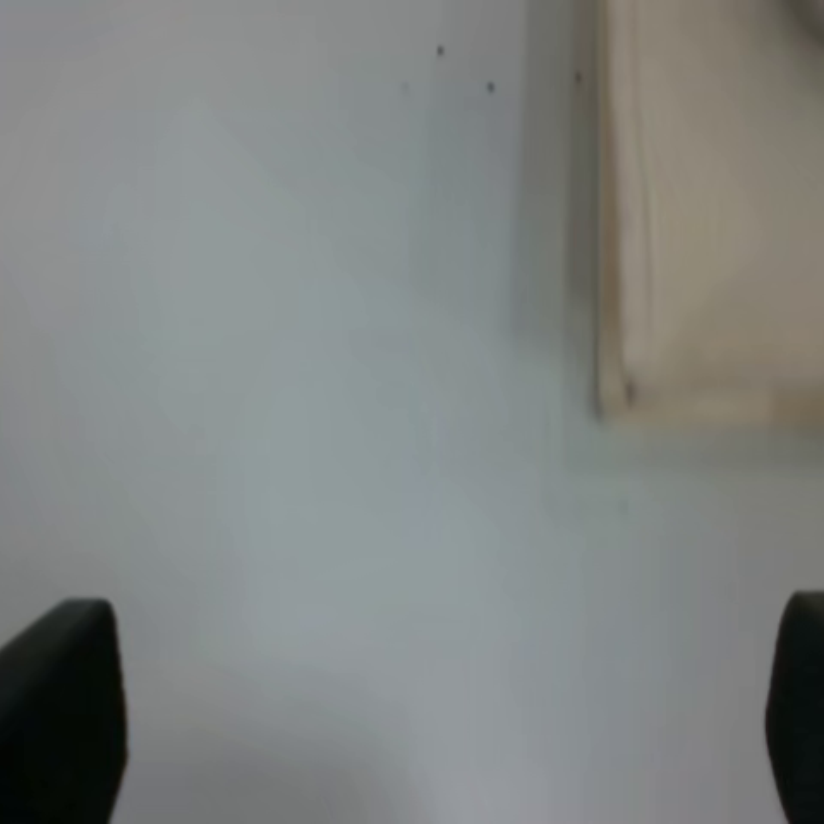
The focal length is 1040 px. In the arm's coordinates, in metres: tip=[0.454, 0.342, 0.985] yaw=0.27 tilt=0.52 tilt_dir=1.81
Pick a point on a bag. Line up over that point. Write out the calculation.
Bag: at (768, 224)
Going straight down, the gripper lands at: (415, 584)
Offset right in the image ≈ 0.115 m
Offset up in the image ≈ 0.116 m
Image right, in the arm's axes = (cos(yaw), sin(yaw)) = (cos(0.27), sin(0.27)) = (0.964, 0.267)
Image up, in the arm's axes = (-sin(yaw), cos(yaw)) = (-0.267, 0.964)
Move = offset right × image right + offset up × image up = 0.115 × (0.964, 0.267) + 0.116 × (-0.267, 0.964) = (0.080, 0.143) m
Goal = tip + move = (0.454, 0.342) + (0.080, 0.143) = (0.534, 0.485) m
Distance to move = √(0.080² + 0.143²) = 0.164 m
Already lined up (within 0.02 m)? 0.164 ≥ 0.02, so no
